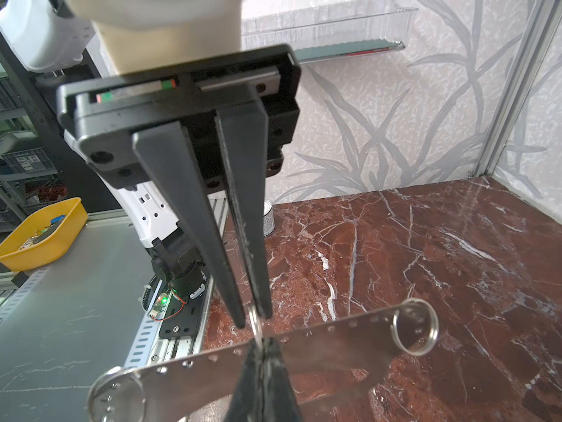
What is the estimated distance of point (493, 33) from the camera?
55.5 centimetres

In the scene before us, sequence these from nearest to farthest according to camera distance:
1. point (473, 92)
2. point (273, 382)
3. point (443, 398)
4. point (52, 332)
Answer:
point (273, 382), point (443, 398), point (52, 332), point (473, 92)

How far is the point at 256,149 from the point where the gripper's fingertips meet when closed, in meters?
0.074

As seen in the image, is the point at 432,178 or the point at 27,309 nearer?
the point at 27,309

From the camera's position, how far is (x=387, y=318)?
0.363ft

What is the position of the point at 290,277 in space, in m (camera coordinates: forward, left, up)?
(0.486, -0.017, -0.128)

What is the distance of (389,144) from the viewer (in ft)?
2.237

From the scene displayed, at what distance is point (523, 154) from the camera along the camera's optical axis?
625 millimetres

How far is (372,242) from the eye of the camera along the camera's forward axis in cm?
53.8

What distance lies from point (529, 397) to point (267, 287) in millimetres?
423

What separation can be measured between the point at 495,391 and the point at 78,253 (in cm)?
88.4

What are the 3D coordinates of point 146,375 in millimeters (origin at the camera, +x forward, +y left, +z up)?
(105, 63, -72)

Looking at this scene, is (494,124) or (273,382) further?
(494,124)

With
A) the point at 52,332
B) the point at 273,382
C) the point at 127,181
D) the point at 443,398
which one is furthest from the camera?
the point at 52,332

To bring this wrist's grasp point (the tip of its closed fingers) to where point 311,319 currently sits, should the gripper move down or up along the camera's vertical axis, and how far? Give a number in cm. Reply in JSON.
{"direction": "down", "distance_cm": 12.5}

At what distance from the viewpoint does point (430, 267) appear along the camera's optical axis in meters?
0.475

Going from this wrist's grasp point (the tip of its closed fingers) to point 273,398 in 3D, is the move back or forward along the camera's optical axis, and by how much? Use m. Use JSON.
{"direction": "back", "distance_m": 0.030}

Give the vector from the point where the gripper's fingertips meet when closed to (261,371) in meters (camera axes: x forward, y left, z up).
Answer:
(-0.020, -0.003, 0.004)

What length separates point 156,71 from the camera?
9.3cm

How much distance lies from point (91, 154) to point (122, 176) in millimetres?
25

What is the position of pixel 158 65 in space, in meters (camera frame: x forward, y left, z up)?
(0.093, 0.050, 0.055)

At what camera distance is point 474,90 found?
616 mm

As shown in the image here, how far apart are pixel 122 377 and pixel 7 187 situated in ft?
10.037

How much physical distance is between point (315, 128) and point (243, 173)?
594 millimetres

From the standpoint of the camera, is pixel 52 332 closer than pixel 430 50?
Yes

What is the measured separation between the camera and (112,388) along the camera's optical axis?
0.337ft

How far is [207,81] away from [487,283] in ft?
1.771
